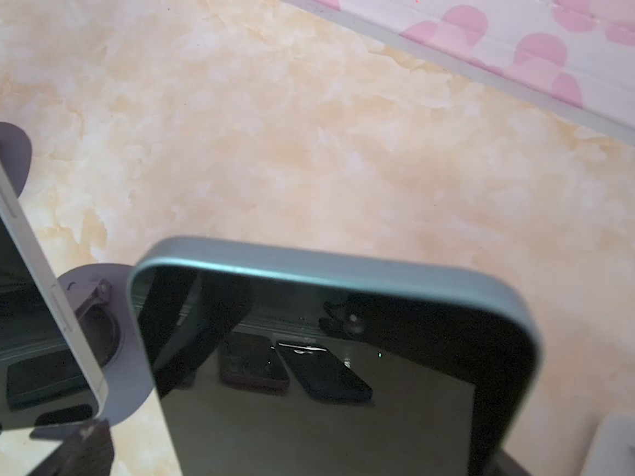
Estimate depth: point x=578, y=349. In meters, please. The camera is 0.205 m from point x=578, y=349.
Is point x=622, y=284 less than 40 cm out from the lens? yep
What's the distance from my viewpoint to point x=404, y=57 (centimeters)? 27.7 cm.
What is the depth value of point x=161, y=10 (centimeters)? That's 28.9 cm.
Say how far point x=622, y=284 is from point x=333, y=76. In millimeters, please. That's roughly 206 mm.
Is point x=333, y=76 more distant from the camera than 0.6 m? nope
